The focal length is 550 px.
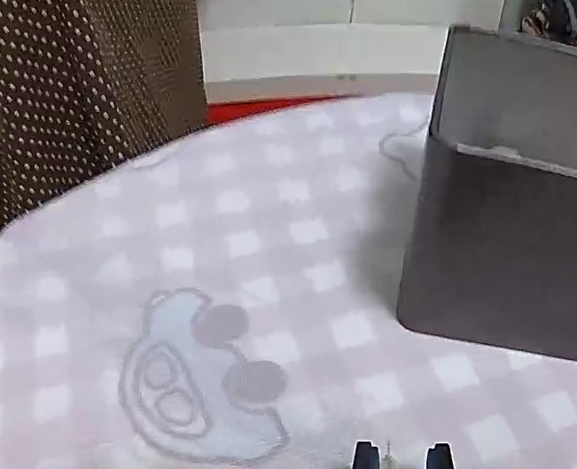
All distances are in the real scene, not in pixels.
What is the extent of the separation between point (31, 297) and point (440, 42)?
116.3cm

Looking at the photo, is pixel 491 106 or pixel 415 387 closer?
pixel 415 387

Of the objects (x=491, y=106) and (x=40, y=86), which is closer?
(x=491, y=106)

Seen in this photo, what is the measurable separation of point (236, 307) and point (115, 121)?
1.285 ft

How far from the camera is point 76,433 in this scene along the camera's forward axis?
14.2cm

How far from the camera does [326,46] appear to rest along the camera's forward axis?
1.12 metres

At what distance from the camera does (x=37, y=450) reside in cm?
13.8

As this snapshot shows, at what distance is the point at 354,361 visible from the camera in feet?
0.52

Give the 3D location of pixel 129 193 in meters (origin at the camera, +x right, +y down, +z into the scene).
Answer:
(-0.067, -0.018, 0.222)

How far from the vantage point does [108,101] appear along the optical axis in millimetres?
498

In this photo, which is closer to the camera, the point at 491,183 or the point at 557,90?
the point at 491,183

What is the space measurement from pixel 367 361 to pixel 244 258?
0.195 ft

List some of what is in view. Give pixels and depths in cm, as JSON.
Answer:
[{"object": "checked tablecloth", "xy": [46, 373], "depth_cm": 15.8}]

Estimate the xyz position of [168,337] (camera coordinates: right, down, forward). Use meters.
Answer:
(-0.038, 0.031, 0.167)

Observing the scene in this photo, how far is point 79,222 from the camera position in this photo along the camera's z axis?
0.21 meters

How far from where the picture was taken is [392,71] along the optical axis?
3.376 ft

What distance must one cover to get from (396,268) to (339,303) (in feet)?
0.09

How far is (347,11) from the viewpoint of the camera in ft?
4.03
